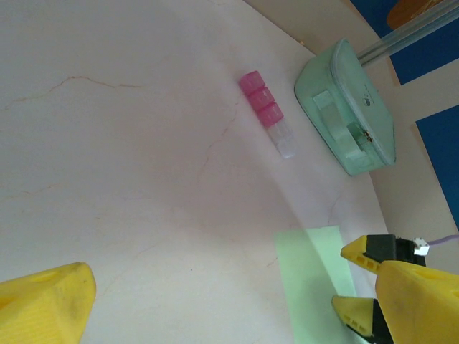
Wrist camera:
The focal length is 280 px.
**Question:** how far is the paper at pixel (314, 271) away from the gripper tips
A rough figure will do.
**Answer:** 36 centimeters

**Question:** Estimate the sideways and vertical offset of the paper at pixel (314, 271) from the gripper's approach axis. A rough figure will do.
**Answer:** right 12 centimeters / down 24 centimeters

